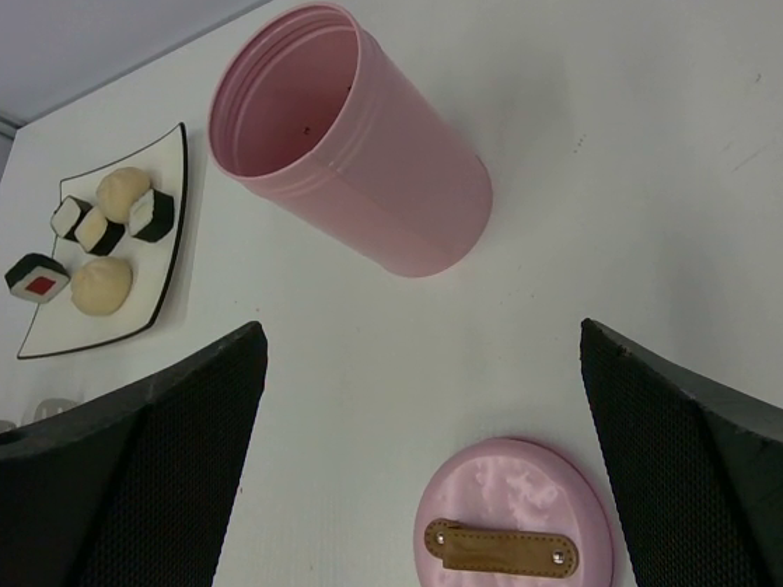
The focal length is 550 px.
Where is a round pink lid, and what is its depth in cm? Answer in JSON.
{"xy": [503, 484], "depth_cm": 28.7}
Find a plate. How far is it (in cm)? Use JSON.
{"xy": [60, 329], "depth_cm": 56.2}
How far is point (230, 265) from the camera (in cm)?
48.3
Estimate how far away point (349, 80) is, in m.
0.341
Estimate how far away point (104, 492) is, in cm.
7.5
